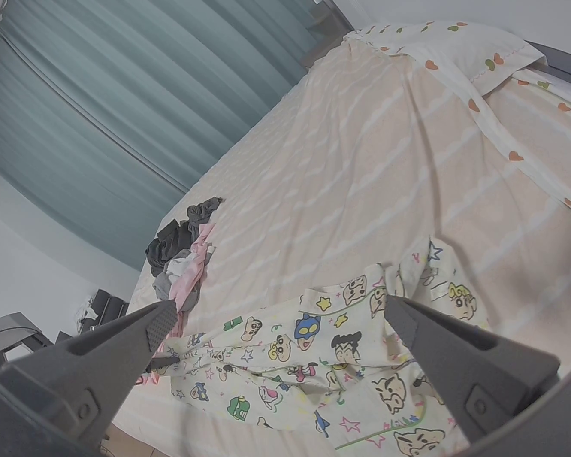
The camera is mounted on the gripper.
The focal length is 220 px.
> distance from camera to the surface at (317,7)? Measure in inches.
Approximately 35.9 in
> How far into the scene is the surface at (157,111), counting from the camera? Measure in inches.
Approximately 51.8 in
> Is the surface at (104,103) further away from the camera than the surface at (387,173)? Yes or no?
Yes
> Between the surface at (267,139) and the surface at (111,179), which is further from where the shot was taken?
The surface at (111,179)
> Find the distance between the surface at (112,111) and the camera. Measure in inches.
Approximately 48.9 in
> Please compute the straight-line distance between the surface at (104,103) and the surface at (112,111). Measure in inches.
Approximately 3.7 in
